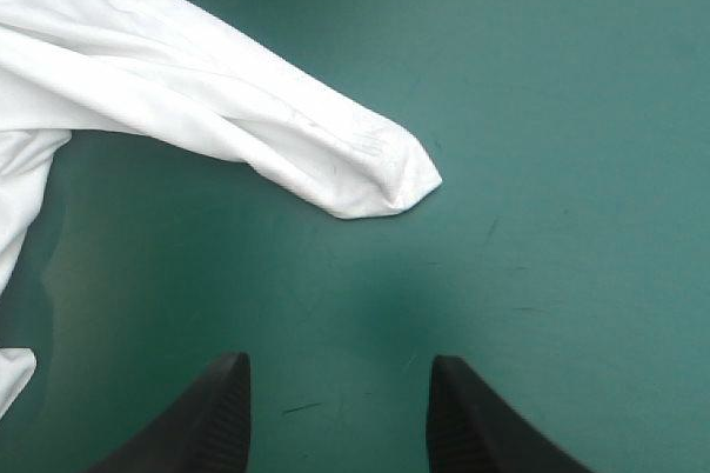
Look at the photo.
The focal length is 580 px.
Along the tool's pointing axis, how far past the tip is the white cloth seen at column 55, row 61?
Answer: 9.9 inches
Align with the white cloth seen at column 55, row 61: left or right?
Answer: Left
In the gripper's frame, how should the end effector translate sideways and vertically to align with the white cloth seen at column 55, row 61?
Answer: Left: 6.4 inches, up: 2.0 inches
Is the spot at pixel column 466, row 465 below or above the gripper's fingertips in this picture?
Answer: Below
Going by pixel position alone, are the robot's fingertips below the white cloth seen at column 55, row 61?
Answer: Yes
